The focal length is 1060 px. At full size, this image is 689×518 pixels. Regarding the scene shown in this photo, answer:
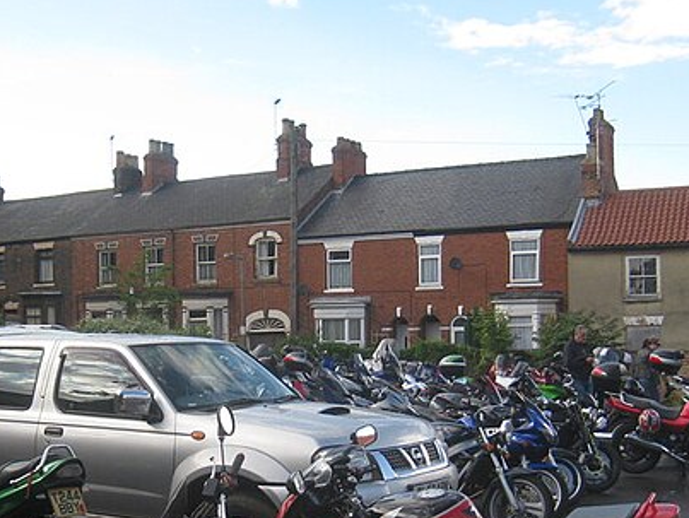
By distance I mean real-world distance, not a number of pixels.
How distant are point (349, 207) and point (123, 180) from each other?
12533 mm

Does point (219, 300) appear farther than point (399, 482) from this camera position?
Yes

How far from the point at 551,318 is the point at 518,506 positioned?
82.6ft

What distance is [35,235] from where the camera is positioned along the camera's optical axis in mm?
49495

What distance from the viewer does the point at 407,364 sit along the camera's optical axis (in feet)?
59.8

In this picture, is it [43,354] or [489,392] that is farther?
[489,392]

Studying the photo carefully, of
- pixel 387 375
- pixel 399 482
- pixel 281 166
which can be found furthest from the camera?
pixel 281 166

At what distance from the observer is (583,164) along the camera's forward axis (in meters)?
40.1

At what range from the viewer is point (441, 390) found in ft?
43.1

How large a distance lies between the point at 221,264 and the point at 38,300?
32.6 ft

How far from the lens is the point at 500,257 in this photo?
39678 millimetres

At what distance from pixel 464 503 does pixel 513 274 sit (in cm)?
3422

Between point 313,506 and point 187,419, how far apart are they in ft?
6.88

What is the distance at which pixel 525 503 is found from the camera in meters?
9.34

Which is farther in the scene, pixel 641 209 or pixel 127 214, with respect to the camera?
pixel 127 214

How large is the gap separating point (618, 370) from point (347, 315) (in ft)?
93.3

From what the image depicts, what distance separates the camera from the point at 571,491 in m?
9.80

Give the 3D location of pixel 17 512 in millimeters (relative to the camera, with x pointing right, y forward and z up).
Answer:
(-1788, 5643, -1383)

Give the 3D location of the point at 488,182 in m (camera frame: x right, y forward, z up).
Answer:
(5.62, 42.61, 2.99)

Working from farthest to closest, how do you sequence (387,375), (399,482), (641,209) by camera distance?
(641,209) > (387,375) > (399,482)

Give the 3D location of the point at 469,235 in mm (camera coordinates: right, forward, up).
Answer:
(4637, 40216, 859)

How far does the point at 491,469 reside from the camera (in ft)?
30.7

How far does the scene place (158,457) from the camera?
7.23 meters
